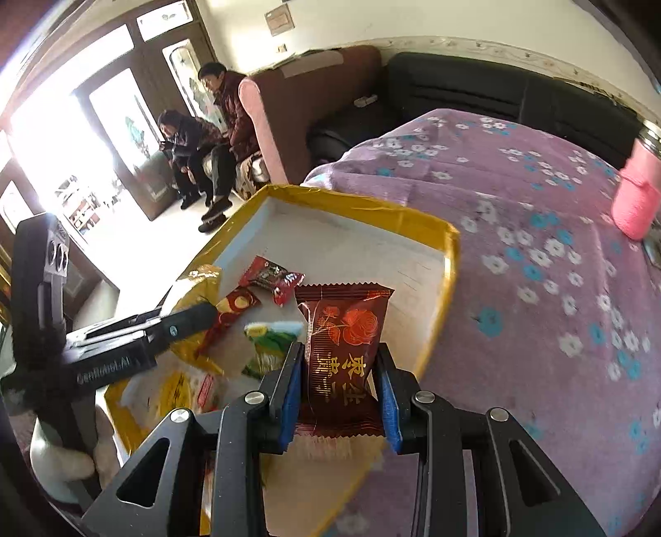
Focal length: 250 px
<question>What's the depth to the spot at x=332, y=455? Give it in centimetres. Digits only.</question>
<answer>14.6</answer>
<question>distance from camera to the dark red rose-printed packet seen at x=345, y=355? Give it in centimetres. Digits only.</question>
<answer>10.8</answer>
<question>Camera-to-spot at x=239, y=106 range? Give it in centimetres. Digits only.</question>
<answer>121.6</answer>
<question>What is the distance between the camera and the spot at x=284, y=162? Give it in centimetres. Digits only.</question>
<answer>121.3</answer>
<question>What's the range from the camera to the spot at x=330, y=467? Give it in centimetres. Digits only.</question>
<answer>14.2</answer>
<question>How far is the spot at x=332, y=455 from the dark red rose-printed packet seen at x=345, y=355? Give it in centimetres. Digits only.</question>
<answer>9.4</answer>
<question>How much further away from here is the spot at x=184, y=151 than the spot at x=323, y=281? Give it in centimetres. Digits only.</question>
<answer>146.9</answer>
<question>Give me the depth of the spot at x=548, y=238. Give it in centimetres. Digits only.</question>
<answer>20.7</answer>
